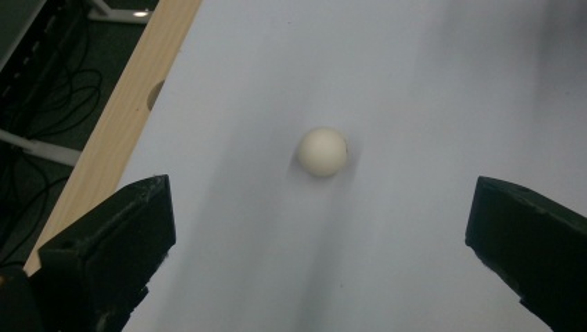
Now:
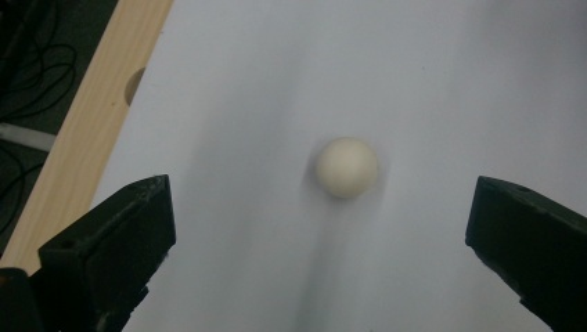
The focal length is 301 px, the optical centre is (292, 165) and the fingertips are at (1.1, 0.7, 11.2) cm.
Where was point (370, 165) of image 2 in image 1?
[341, 149]
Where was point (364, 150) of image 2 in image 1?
[337, 137]
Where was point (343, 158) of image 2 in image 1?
[319, 143]
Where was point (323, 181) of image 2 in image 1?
[304, 164]
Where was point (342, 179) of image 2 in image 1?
[318, 159]
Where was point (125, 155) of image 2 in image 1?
[145, 151]
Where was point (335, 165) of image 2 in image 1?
[312, 148]
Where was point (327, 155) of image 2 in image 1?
[307, 142]
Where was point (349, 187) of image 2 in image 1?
[324, 166]
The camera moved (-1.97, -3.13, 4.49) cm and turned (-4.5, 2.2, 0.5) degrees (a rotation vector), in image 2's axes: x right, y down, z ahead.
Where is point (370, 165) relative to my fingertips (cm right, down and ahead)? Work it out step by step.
Match in image 1: (341, 149)
Lens distortion: small
With the camera's turn undone = (341, 149) rotated by (4.5, -2.2, -0.5) degrees = (329, 125)
Parallax in x = 329 - 370 = -41 px
Pixels from centre = 329 - 292 = 37 px
Depth = (focal length · move right - pixels from centre · move ahead) / parallax = (301 · (-1.97) - 37 · 4.49) / (-41) = (-592.97 - 166.13) / (-41) = -759.1 / (-41) = 18.5 cm
Right of the camera = (x - centre x) · depth / focal length = (370 - 292) · 18.5 / 301 = 4.8 cm
Down from the camera = (y - centre y) · depth / focal length = (165 - 165) · 18.5 / 301 = 0.0 cm
From the fingertips = (right, down, depth) - fingertips = (4.8, 0.0, 18.5) - (1.1, 0.7, 11.2) = (3.7, -0.7, 7.3) cm
If I closed now, would that point be between the fingertips? no
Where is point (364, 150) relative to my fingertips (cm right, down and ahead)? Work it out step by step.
Match in image 1: (337, 137)
Lens distortion: small
With the camera's turn undone = (337, 137) rotated by (4.5, -2.2, -0.5) degrees = (325, 113)
Parallax in x = 325 - 364 = -39 px
Pixels from centre = 325 - 292 = 33 px
Depth = (focal length · move right - pixels from centre · move ahead) / parallax = (301 · (-1.97) - 33 · 4.49) / (-39) = (-592.97 - 148.17) / (-39) = -741.14 / (-39) = 19.0 cm
Right of the camera = (x - centre x) · depth / focal length = (364 - 292) · 19.0 / 301 = 4.5 cm
Down from the camera = (y - centre y) · depth / focal length = (150 - 165) · 19.0 / 301 = -0.9 cm
From the fingertips = (right, down, depth) - fingertips = (4.5, -0.9, 19.0) - (1.1, 0.7, 11.2) = (3.4, -1.6, 7.8) cm
If I closed now, would that point be between the fingertips? no
